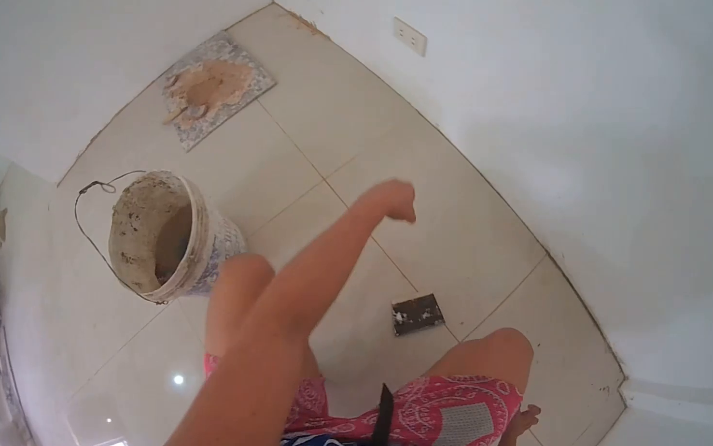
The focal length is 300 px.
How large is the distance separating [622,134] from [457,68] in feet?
2.28

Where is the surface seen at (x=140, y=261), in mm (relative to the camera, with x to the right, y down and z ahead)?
(-569, 103, 630)

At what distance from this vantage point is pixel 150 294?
503 millimetres

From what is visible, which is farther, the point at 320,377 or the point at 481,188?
the point at 481,188

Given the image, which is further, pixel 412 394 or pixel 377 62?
pixel 377 62

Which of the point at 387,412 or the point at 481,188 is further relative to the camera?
the point at 481,188

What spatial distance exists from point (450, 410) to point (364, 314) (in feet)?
1.38

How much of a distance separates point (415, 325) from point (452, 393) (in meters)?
0.36

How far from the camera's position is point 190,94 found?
102.3 cm

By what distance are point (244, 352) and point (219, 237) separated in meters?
0.46

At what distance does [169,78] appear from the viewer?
1.08 meters

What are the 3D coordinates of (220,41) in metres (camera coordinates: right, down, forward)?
(-0.644, -0.865, 1.119)

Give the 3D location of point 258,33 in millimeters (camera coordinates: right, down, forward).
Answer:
(-454, -883, 1131)

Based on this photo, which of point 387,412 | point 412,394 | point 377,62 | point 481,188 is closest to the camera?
point 387,412

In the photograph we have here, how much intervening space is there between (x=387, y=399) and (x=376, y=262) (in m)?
0.41

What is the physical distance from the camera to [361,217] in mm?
408

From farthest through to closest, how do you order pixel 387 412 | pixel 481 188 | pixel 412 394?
pixel 481 188, pixel 412 394, pixel 387 412

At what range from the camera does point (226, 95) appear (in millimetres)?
1002

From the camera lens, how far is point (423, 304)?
2.447ft

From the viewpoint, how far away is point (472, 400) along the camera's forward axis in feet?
1.16

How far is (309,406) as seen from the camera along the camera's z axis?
0.41m

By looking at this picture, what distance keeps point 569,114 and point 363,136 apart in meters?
0.77

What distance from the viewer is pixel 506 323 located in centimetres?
70.8
